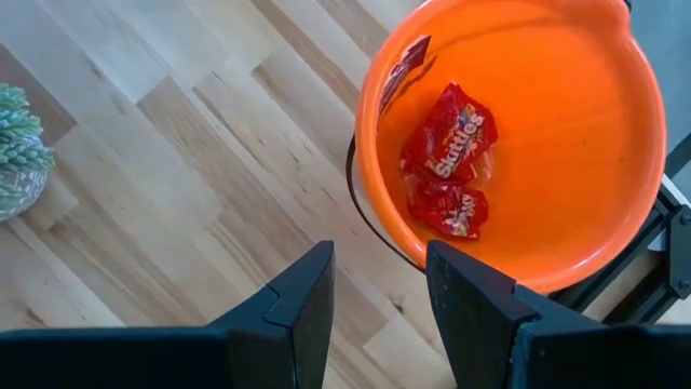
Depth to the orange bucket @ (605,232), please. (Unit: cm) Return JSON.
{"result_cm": 19.3}

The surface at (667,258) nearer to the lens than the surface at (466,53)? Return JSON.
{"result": false}

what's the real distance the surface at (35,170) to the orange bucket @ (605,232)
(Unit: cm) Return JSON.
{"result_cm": 36.0}

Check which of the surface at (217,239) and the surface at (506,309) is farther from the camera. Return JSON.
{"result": "surface at (217,239)"}

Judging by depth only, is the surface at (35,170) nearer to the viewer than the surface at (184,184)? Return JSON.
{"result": true}

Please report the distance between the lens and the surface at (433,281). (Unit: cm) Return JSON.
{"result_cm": 9.9}

